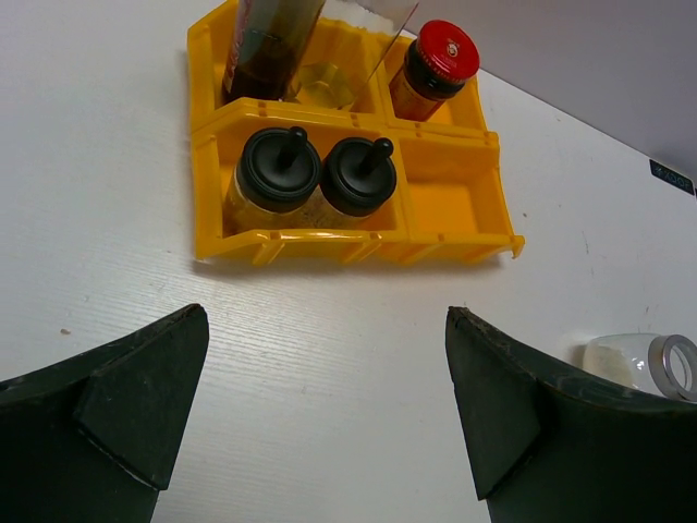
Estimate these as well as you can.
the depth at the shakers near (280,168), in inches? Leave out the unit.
12.4

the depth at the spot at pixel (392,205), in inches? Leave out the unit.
15.4

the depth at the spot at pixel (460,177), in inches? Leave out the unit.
20.5

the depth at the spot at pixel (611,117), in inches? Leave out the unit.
26.2

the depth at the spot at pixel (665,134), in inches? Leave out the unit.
26.8

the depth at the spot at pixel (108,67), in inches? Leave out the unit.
16.1

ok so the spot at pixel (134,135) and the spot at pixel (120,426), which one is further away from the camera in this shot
spot at pixel (134,135)

